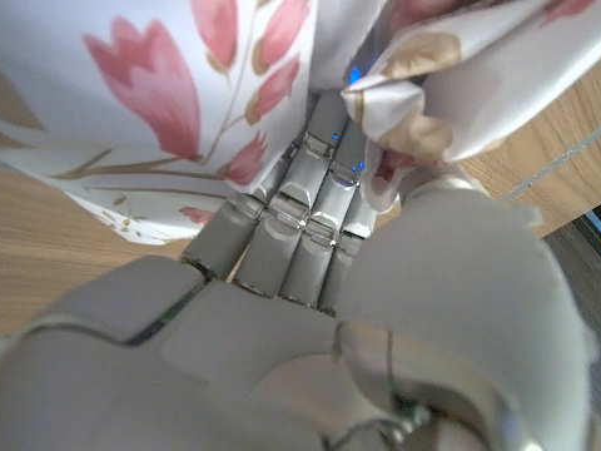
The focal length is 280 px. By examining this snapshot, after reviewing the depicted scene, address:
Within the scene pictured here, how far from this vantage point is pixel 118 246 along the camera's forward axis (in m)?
0.263

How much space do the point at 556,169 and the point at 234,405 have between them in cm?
42.0

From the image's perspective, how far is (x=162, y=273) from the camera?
70 mm

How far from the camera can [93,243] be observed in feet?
0.834

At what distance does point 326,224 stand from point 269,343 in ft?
0.165

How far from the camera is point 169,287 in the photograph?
6.7cm

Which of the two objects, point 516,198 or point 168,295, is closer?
point 168,295

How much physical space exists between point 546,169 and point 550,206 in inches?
4.32

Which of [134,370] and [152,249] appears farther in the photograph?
[152,249]

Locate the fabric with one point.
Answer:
[162, 102]

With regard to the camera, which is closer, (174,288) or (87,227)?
(174,288)

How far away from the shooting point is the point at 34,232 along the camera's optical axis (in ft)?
0.759

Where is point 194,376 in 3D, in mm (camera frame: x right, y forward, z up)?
(-20, 53, -26)

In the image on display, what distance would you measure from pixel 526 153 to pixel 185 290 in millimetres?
351

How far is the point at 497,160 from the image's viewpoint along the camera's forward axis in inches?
11.10

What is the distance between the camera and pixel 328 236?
0.332 ft

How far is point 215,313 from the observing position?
64mm

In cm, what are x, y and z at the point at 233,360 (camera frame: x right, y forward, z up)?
(-1.4, 5.7, -2.5)
